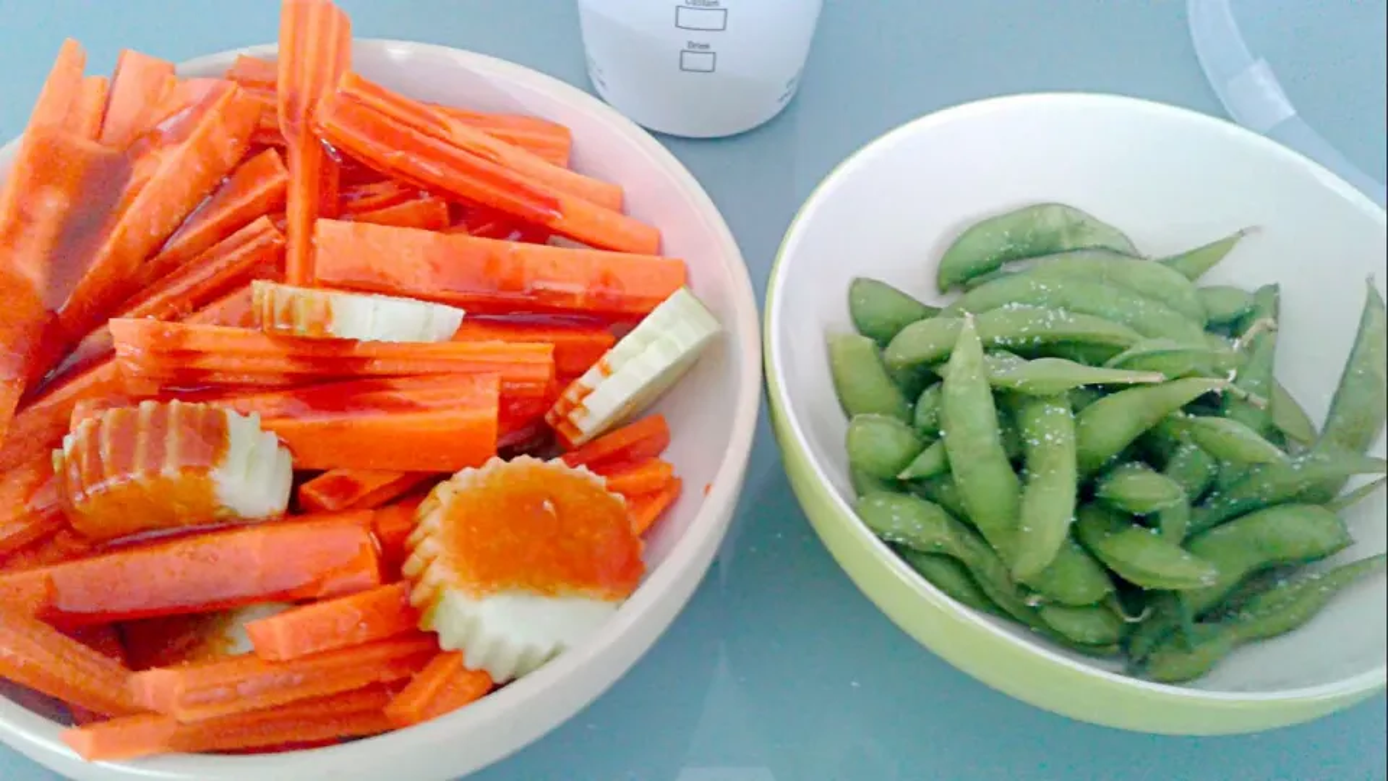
> Can you estimate how far the julienned carrot located at 314,356 is from the round vegetable slice with chili powder located at 519,561?
I get 6.8 cm.
> Check whether the distance from the camera to the julienned carrot located at 314,356 exceeds 46 cm.
No
> Which would the camera see as farther away: the green soybean pod located at 1024,240 or the round vegetable slice with chili powder located at 519,561?
I think the green soybean pod.
> How much deeper does pixel 0,12 sit in the image than pixel 1223,527?
Around 14.7 cm deeper.
> What's the range from the camera to pixel 660,336?
About 33.7 cm from the camera.
